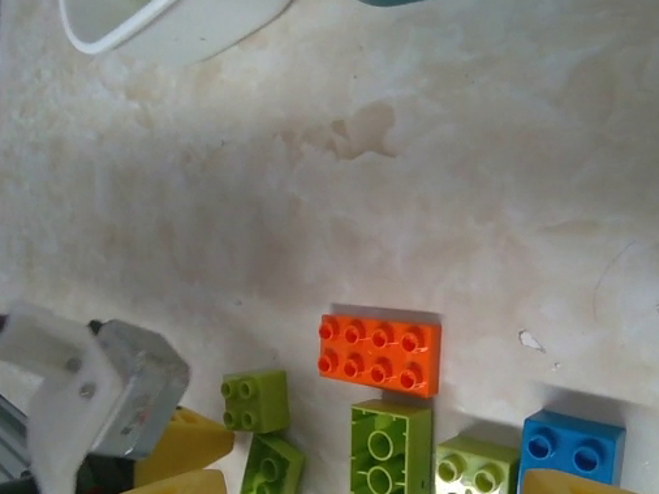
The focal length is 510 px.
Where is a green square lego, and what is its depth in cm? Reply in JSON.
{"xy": [476, 484], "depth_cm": 19.6}
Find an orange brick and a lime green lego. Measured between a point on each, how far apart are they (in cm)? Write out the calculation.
Orange brick: pixel (365, 351), depth ~ 24.1 cm
Lime green lego: pixel (275, 462), depth ~ 27.4 cm
Difference across the image ~ 7.9 cm
Depth difference = 27.4 - 24.1 = 3.3 cm
Total distance = sqrt(difference across the image**2 + depth difference**2) = sqrt(7.9**2 + 3.3**2) = 8.6 cm
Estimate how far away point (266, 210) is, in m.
0.29
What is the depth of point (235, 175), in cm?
31.1
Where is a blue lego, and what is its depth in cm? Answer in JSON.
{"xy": [576, 446], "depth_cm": 17.6}
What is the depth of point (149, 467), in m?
0.27
